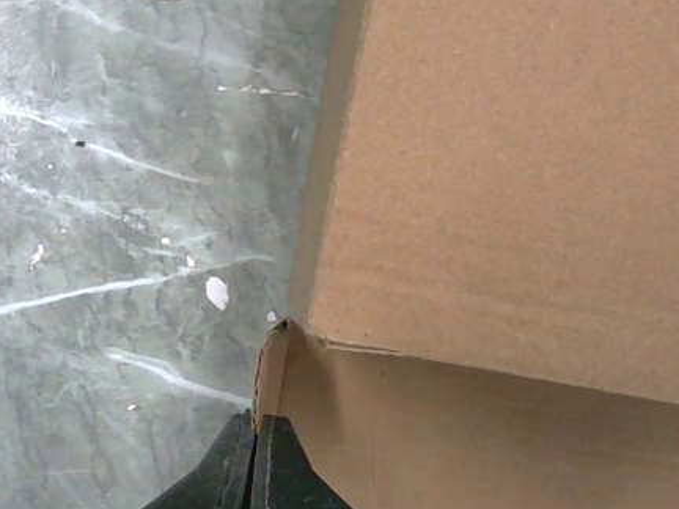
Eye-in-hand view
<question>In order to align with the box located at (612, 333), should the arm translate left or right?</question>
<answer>Right</answer>
